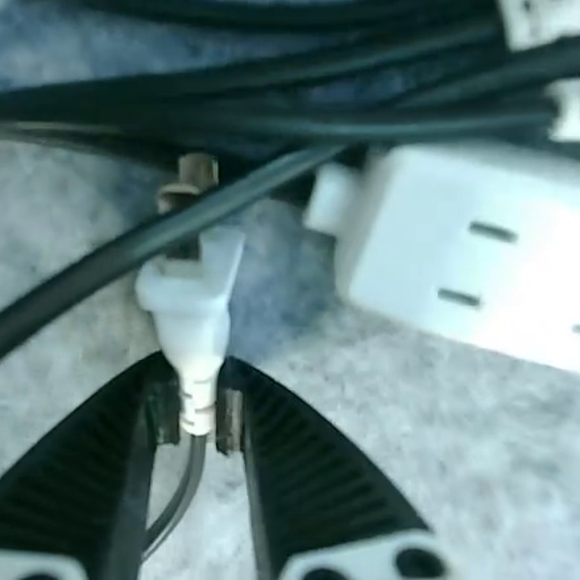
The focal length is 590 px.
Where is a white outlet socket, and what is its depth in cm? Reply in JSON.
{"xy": [491, 256], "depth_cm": 9.4}
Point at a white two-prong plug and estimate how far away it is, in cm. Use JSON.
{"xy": [189, 295], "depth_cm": 10.0}
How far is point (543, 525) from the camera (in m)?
0.149
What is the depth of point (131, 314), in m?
0.125
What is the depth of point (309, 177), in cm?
10.4
